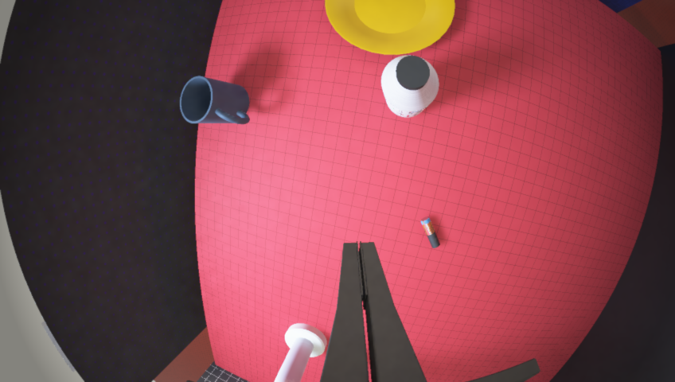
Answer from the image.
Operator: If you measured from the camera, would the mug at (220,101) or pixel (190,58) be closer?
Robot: mug at (220,101)
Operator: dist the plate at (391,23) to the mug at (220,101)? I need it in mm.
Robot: 277
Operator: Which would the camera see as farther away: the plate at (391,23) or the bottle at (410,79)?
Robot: plate
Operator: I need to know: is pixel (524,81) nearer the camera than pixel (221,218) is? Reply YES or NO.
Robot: YES
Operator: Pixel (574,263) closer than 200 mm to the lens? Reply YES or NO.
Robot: NO
